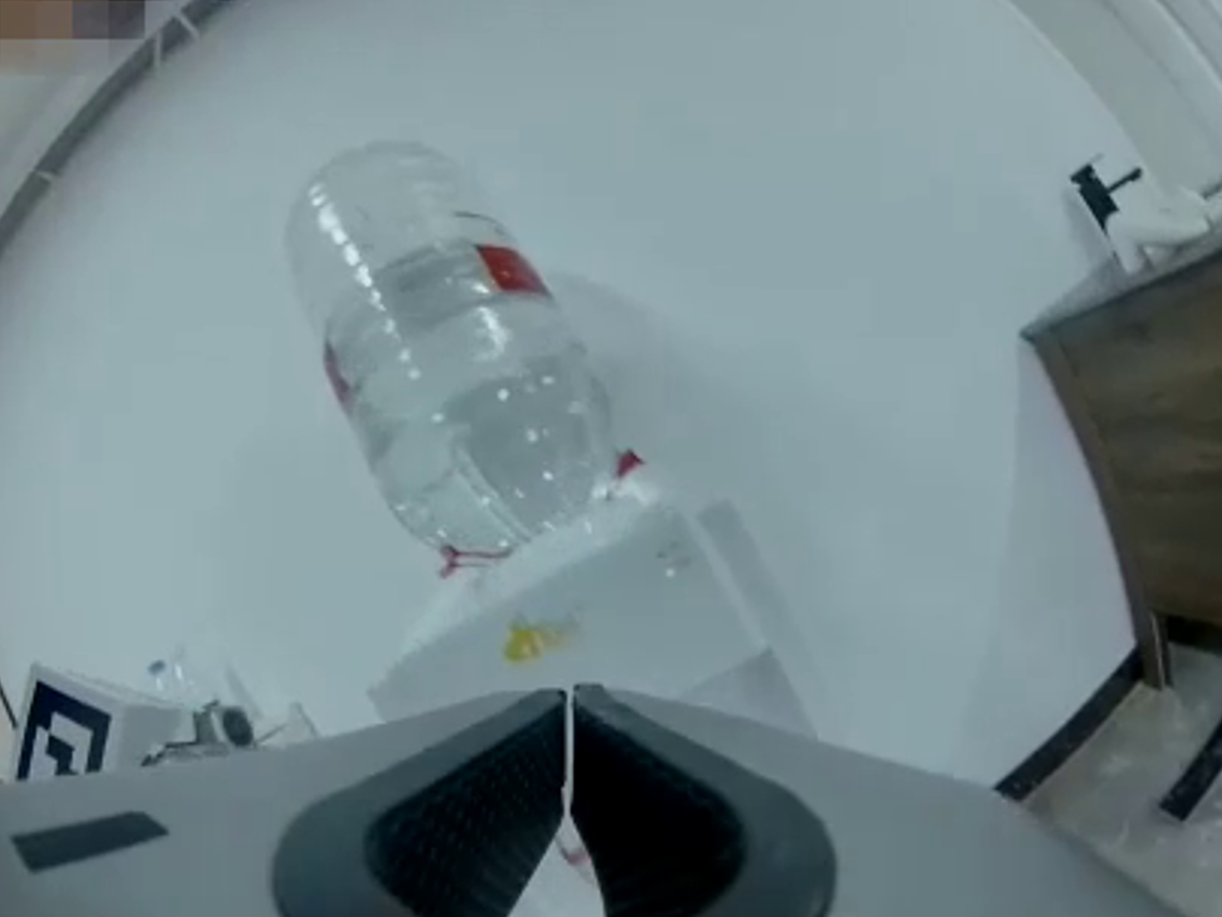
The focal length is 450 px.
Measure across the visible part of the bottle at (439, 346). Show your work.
Physical span ≈ 20.4 cm
Edge pixels: (338, 397), (546, 293)
Span in the image = √((546 - 338)² + (397 - 293)²) = 233 px
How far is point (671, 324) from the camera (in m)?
0.611
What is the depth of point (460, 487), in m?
0.349
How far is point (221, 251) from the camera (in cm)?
74.9
